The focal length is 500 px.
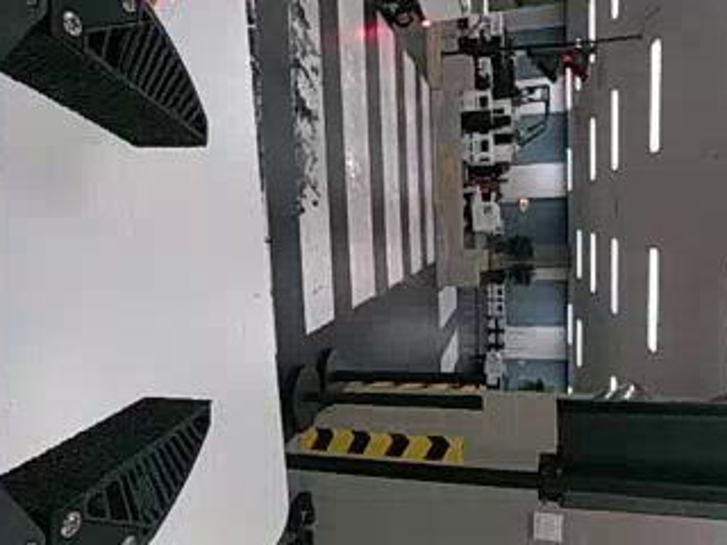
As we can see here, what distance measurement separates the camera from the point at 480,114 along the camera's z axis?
865.3 cm

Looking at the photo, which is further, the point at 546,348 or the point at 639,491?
the point at 546,348

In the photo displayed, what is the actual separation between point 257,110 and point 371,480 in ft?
5.804

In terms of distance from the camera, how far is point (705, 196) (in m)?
4.135

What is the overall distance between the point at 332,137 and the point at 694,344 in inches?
154.26

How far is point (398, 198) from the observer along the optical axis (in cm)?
452.1

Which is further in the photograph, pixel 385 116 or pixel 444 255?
pixel 444 255

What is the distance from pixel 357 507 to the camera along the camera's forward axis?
93.84 inches

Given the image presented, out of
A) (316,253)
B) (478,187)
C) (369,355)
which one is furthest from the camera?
(478,187)

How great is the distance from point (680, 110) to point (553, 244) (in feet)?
21.742

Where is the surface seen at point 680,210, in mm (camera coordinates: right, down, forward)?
(3210, -633, 4800)

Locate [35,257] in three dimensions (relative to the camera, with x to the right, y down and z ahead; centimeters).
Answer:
(-21.2, -1.0, 32.9)

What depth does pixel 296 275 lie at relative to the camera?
245.6cm

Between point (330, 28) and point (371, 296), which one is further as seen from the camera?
point (371, 296)

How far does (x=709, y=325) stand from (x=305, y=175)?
3.720m

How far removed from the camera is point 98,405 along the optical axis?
376 millimetres

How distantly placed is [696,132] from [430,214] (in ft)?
9.526

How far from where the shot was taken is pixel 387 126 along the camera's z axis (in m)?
4.134

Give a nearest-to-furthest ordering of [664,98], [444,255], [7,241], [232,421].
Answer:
[7,241] → [232,421] → [664,98] → [444,255]

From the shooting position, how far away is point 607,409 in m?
1.428

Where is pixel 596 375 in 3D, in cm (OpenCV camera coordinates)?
(464.0, 206.2, 956.6)

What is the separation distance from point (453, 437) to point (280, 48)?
1.982m

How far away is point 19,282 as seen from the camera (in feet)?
1.049
